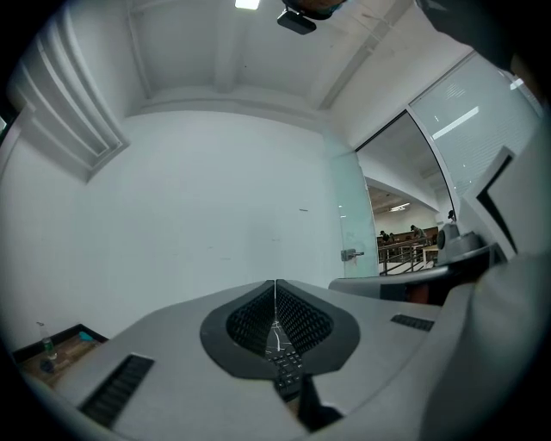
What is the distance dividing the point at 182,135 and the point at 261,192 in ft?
3.292

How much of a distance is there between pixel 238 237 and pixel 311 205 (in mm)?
727

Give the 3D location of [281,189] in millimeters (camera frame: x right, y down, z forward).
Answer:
(64, -269, 1167)

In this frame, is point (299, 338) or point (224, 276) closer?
point (299, 338)

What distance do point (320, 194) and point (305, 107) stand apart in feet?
5.701

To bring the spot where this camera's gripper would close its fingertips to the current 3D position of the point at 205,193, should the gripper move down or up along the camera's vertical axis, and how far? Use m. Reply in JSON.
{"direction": "up", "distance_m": 0.255}

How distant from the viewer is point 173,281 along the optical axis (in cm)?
74.5

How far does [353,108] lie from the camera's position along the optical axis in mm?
1553

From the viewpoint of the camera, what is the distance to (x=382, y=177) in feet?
6.635

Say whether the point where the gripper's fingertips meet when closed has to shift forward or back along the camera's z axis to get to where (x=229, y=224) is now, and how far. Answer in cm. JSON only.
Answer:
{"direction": "forward", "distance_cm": 85.6}

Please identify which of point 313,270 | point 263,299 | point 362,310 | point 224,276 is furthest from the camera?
point 313,270

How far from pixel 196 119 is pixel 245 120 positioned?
0.545m

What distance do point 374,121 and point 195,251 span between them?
252.0 cm

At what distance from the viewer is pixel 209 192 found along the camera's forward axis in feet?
3.192

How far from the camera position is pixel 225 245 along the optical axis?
92.5cm

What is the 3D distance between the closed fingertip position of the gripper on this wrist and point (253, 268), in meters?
0.910

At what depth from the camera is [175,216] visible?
853 mm

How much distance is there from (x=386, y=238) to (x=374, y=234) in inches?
194.36

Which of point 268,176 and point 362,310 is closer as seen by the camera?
point 362,310

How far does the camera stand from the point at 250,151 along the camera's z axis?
46.00 inches

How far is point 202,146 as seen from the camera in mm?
1036

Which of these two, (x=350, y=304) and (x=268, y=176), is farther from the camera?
(x=268, y=176)

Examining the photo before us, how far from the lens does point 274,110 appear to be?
1574mm

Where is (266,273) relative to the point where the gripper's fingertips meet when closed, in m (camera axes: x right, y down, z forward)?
(-0.073, 0.374, 0.851)

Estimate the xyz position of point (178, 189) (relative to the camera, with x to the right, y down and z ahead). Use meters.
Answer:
(-0.779, -0.238, 0.901)

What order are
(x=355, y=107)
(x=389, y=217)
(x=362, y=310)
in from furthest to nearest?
(x=389, y=217) → (x=355, y=107) → (x=362, y=310)

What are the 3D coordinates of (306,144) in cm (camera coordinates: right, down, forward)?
(37.3, -89.1, 141.5)
